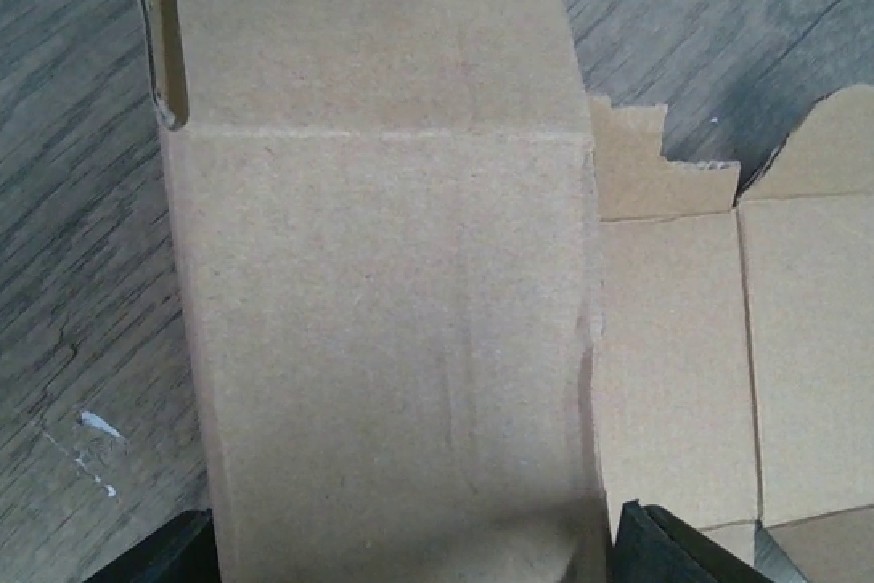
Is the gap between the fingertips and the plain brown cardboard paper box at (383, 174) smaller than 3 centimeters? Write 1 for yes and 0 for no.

0

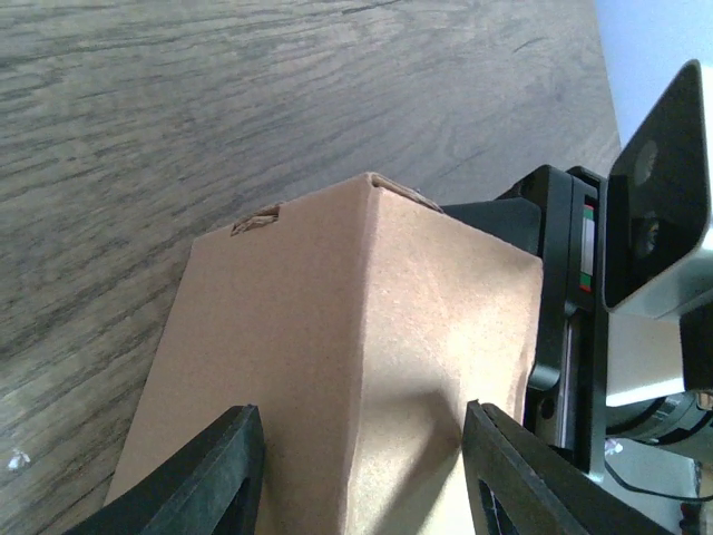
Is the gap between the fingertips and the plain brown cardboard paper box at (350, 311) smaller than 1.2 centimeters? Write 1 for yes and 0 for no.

0

